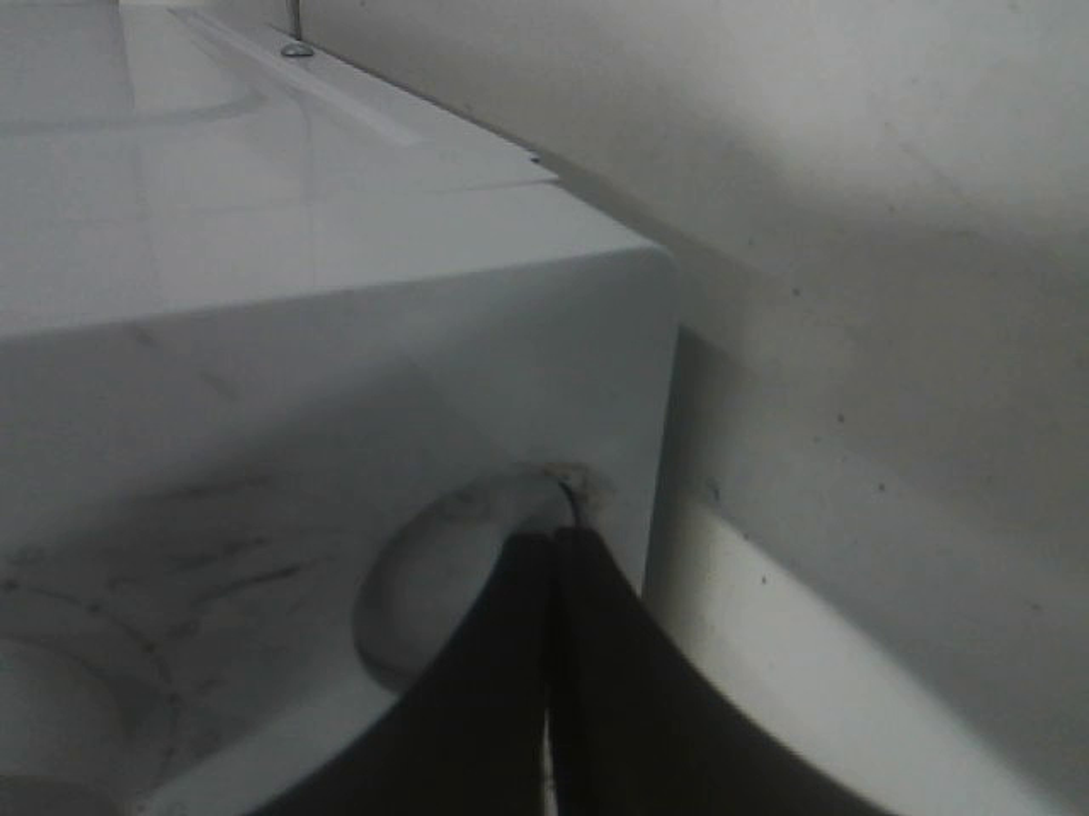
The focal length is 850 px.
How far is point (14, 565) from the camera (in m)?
0.08
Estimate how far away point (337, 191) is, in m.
0.12
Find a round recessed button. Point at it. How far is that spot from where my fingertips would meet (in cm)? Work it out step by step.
Where the fingertips would meet: at (545, 595), depth ≈ 12.0 cm
Round recessed button: at (446, 570), depth ≈ 11.0 cm
Ahead = object depth − fingertip depth = 11.0 − 12.0 = -1.0 cm
Right of the fingertips ≈ -1.3 cm
Down from the fingertips ≈ -0.6 cm
Straight-line distance = √(ahead² + right² + down²) = √((-1.0)² + (-1.3)² + (-0.6)²) = 1.7 cm
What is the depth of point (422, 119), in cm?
16.7
